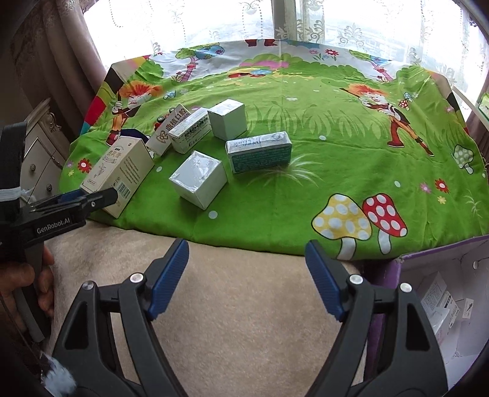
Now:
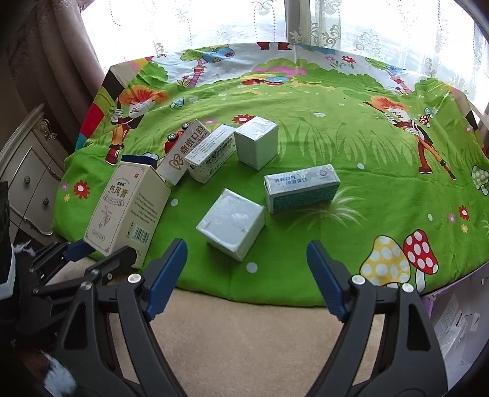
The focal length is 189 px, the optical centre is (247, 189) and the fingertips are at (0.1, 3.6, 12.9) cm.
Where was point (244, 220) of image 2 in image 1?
[204, 171]
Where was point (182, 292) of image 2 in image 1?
[154, 236]
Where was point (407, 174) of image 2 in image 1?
[373, 146]
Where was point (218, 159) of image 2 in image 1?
[195, 134]
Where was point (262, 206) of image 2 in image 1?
[220, 161]
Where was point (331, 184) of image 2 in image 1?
[282, 145]
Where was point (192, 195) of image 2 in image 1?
[172, 163]
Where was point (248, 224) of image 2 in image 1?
[207, 173]
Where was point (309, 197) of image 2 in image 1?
[263, 157]
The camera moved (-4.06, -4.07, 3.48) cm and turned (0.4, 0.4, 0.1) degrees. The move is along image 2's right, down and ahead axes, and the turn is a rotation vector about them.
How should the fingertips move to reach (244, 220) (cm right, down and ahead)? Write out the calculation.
Match in image 1: (204, 171)
Lens distortion: small
With the camera's turn undone = (204, 171) rotated by (-0.4, -0.4, -0.1) degrees = (203, 172)
Shift in y = 172 − 220 = -48 px
Pixels from centre = 172 − 189 = -17 px
Depth = (focal length × move down − pixels from centre × move ahead) ÷ shift = (189 × (-4.07) − (-17) × 3.48) ÷ (-48) = (-769.23 − (-59.16)) ÷ (-48) = -710.07 ÷ (-48) = 14.8 cm
Right of the camera = (x − centre x) × depth ÷ focal length = (244 − 247) × 14.8 ÷ 189 = -0.2 cm
Down from the camera = (y − centre y) × depth ÷ focal length = (220 − 189) × 14.8 ÷ 189 = 2.4 cm
Offset = (right, down, depth) − fingertips = (-0.2, 2.4, 14.8) − (0.1, 3.6, 12.9) = (-0.3, -1.2, 1.9) cm
Between the fingers? no
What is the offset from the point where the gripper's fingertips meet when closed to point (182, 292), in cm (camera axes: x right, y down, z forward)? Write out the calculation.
Match in image 1: (154, 236)
Lens distortion: too large to triangulate
Depth ≈ 14.2 cm
Right of the camera ≈ -5.8 cm
Down from the camera ≈ 9.1 cm
Offset = (right, down, depth) − fingertips = (-5.8, 9.1, 14.2) − (0.1, 3.6, 12.9) = (-5.9, 5.5, 1.3) cm
Between the fingers? no
